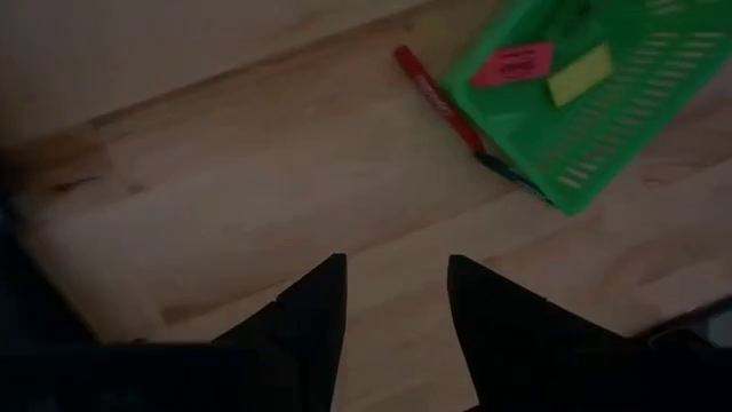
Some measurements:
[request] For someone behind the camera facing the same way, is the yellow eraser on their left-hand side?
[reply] no
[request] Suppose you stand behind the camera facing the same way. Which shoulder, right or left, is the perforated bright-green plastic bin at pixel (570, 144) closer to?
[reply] right
